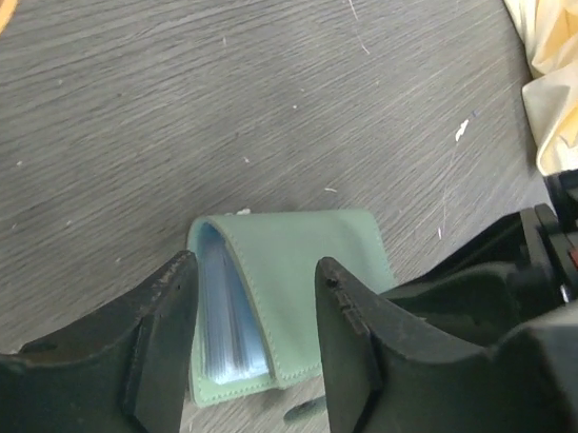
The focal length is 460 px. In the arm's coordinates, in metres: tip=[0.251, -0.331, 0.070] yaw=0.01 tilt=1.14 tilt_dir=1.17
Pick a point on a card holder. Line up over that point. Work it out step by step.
Card holder: pixel (260, 252)
Spot straight below the gripper: (171, 262)
Gap right in the image ≈ 0.028 m
Gap up in the image ≈ 0.004 m
Image right, in the arm's axes = (cos(yaw), sin(yaw)) = (cos(0.01), sin(0.01)) = (1.000, 0.010)
Image up, in the arm's axes = (-sin(yaw), cos(yaw)) = (-0.010, 1.000)
Move = gap right × image right + gap up × image up = 0.028 × (1.000, 0.010) + 0.004 × (-0.010, 1.000) = (0.028, 0.004) m
New position = tip + move = (0.251, -0.331) + (0.028, 0.004) = (0.279, -0.327) m
Distance to move = √(0.028² + 0.004²) = 0.028 m
Already lined up (within 0.02 m)? 0.028 ≥ 0.02, so no
